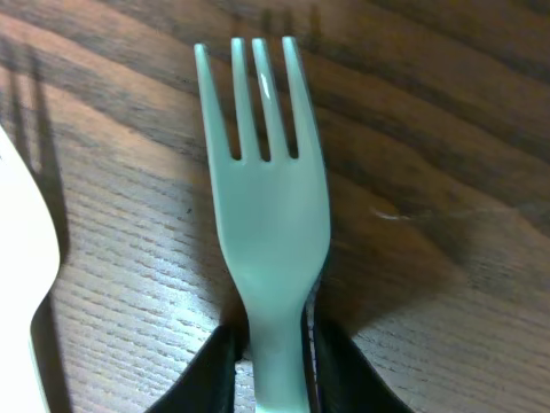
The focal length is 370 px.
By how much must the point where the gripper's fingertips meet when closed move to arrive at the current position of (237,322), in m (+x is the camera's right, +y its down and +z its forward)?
(-0.012, -0.003, 0.004)

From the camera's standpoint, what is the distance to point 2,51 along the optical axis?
0.273 feet

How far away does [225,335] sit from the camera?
8.3cm

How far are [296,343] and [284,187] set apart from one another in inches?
1.56

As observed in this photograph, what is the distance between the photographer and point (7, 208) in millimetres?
92

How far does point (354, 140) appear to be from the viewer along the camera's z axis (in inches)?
3.16

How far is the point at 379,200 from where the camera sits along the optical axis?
0.275ft

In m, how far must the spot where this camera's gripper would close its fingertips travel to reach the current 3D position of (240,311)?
0.013

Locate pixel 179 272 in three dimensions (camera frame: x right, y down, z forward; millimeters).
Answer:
(-24, 17, 96)

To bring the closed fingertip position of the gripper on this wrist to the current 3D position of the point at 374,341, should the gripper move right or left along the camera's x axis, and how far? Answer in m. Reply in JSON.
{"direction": "right", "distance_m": 0.024}

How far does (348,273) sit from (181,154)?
1.92 inches

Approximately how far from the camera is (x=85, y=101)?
0.085 m

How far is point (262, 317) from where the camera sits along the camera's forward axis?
8.9cm

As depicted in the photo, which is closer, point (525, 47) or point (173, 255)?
point (525, 47)

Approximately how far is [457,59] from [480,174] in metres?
0.025

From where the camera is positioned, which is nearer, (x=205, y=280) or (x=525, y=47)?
(x=525, y=47)

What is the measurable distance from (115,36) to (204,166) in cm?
3.3

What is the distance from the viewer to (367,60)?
7.5cm

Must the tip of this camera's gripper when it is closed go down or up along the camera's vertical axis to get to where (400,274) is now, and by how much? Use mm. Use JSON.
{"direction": "up", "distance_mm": 17}

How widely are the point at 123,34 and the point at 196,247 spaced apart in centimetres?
5.0

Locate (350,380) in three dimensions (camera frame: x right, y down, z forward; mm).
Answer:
(13, 29, 62)

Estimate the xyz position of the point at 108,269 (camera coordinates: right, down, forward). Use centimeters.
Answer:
(-4.3, 1.6, 9.8)

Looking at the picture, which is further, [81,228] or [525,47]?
[81,228]

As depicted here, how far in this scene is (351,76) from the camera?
0.251 feet

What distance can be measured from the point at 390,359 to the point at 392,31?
0.260ft
